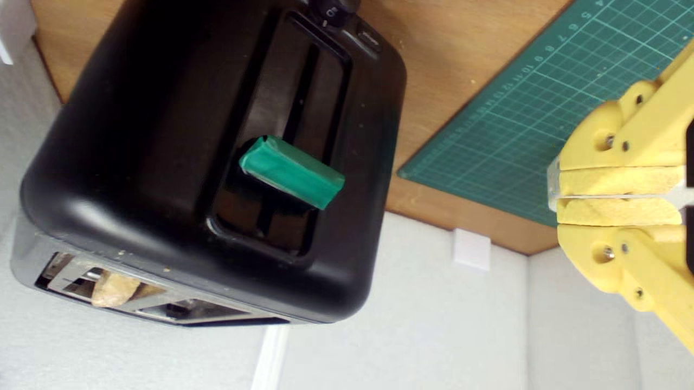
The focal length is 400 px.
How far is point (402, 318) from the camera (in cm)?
66.6
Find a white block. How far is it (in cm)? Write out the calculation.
Pixel: (470, 242)
Edge pixels: (453, 244), (489, 254)
Span in the image = √((489 - 453)² + (254 - 244)²) = 37 px
True span ≈ 7.3 cm
Distance = focal length · true span / span in the image = 400 · 7.3 / 37 = 78.9 cm
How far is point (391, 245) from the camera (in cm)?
71.2
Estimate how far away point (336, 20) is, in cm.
31.7
